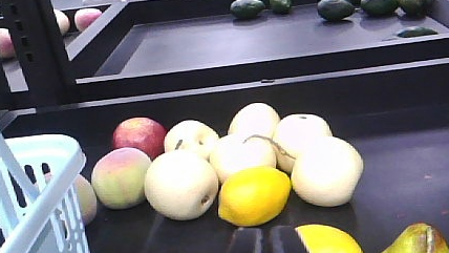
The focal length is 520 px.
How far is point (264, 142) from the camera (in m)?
0.650
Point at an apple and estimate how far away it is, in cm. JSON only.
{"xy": [182, 180], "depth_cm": 59.3}
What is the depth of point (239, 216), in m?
0.572
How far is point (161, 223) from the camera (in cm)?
62.9
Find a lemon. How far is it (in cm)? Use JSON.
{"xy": [254, 195], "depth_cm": 57.0}
